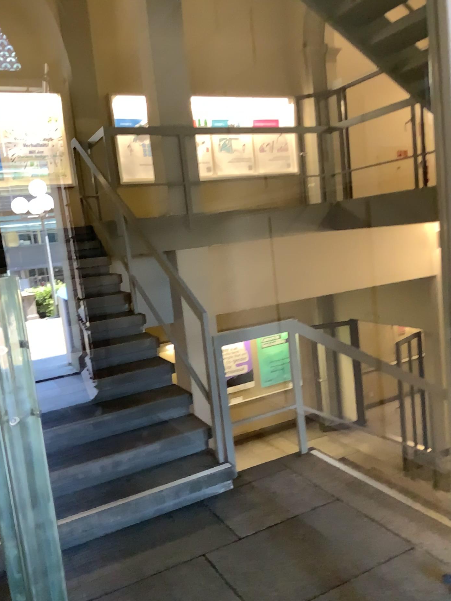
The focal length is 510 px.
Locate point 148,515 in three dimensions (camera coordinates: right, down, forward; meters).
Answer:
(-0.44, 1.22, 2.93)

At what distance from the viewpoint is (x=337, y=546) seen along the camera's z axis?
2.52m

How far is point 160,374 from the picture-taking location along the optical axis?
3.78 metres

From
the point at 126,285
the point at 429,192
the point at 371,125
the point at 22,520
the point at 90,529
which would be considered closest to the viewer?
the point at 22,520

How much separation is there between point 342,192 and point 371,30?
791 millimetres

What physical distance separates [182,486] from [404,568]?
50.6 inches

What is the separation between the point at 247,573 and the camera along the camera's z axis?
7.82 feet

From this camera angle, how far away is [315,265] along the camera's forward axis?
3058 mm

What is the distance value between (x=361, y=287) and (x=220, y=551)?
1547mm

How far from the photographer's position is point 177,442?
133 inches

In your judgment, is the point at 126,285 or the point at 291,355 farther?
the point at 126,285

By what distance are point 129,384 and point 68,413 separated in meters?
0.45

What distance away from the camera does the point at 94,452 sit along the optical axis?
319cm

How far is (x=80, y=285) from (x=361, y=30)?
3177 mm

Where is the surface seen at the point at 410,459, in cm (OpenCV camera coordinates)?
(97, 83, 271)

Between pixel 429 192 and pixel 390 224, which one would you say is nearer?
pixel 429 192

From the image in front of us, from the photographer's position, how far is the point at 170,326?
3688 mm

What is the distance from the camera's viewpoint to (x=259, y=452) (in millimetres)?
3622

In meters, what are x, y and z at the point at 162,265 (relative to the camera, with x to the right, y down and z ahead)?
(-0.43, -0.24, 3.55)

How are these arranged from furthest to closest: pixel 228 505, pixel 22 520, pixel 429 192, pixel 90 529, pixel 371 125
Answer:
pixel 228 505, pixel 90 529, pixel 371 125, pixel 429 192, pixel 22 520

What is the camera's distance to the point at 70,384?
3662 millimetres

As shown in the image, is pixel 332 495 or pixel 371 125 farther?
pixel 332 495

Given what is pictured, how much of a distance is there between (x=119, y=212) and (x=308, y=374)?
2.11 m
